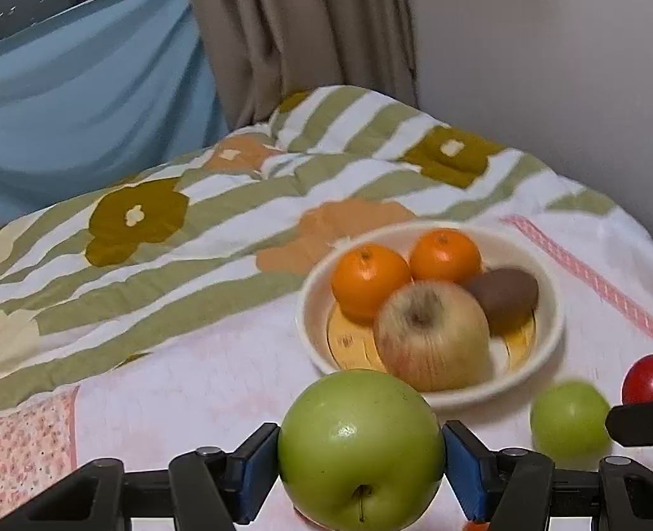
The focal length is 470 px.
Question: Say whether the spot at pixel [263, 420] is located less than 80 centimeters from the camera that shot this. Yes or no?
Answer: Yes.

Question: For the spot at pixel [73, 427] and the green apple at pixel [362, 451], how much farther from the camera is the first? Report lengths in centimetres.
Answer: 22

Question: Estimate the camera's range to the spot at pixel [399, 529]. Report lengths in centimetres.
Answer: 12

Question: Is the spot at pixel [183, 247] in excess of 40 centimeters from the lens? Yes or no?
Answer: Yes.

Question: The spot at pixel [560, 137] closer than the spot at pixel [232, 439]? Yes or no?
Answer: No.

